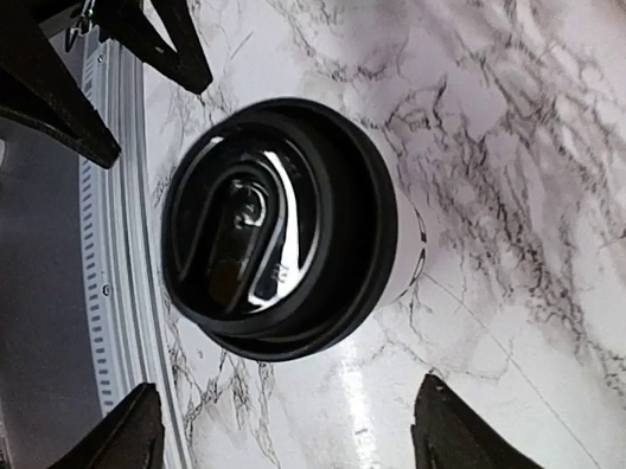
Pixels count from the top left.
what in-plane offset gets the end effector aligned with the black lid at column 279, row 227 in the wrist cam view
Answer in cm. Leave out the unit. Use signs: + is right and down.
[-0.2, -3.4]

Would the black lid at column 279, row 227 remain out ahead of the end effector after it moves 6 cm forward? Answer yes or no.
no

